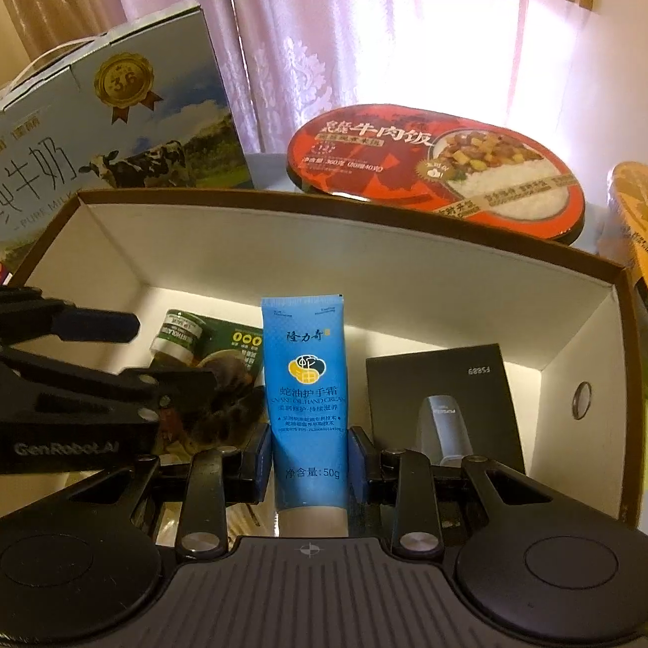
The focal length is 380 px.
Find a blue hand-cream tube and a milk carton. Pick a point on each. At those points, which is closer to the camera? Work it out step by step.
Blue hand-cream tube: at (302, 369), depth ≈ 14.6 cm
Milk carton: at (75, 149), depth ≈ 22.6 cm
Depths: 14.6 < 22.6
Answer: blue hand-cream tube
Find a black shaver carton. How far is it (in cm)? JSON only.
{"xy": [440, 389], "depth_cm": 18.1}
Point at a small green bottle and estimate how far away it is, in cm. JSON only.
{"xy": [178, 333], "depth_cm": 24.4}
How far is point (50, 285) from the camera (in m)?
0.213
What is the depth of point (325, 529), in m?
0.119
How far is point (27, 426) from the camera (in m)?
0.077
